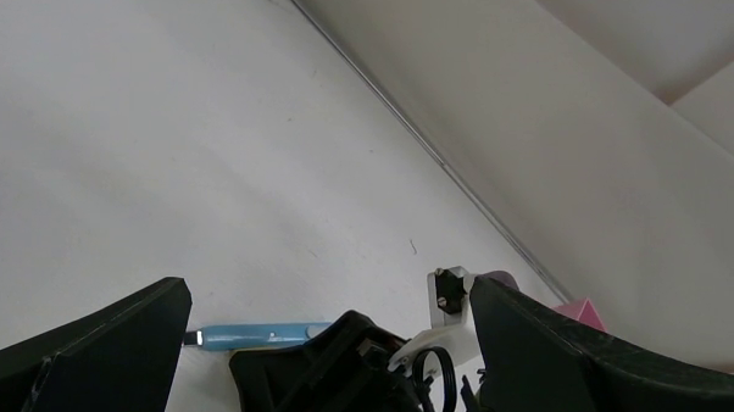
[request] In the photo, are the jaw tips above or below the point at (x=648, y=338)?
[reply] above
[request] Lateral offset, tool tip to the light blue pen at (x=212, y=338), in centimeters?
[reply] left by 9.2 cm
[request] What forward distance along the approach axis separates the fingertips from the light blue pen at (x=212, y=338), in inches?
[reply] around 3.1 in
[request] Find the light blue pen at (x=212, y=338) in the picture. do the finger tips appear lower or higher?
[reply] higher
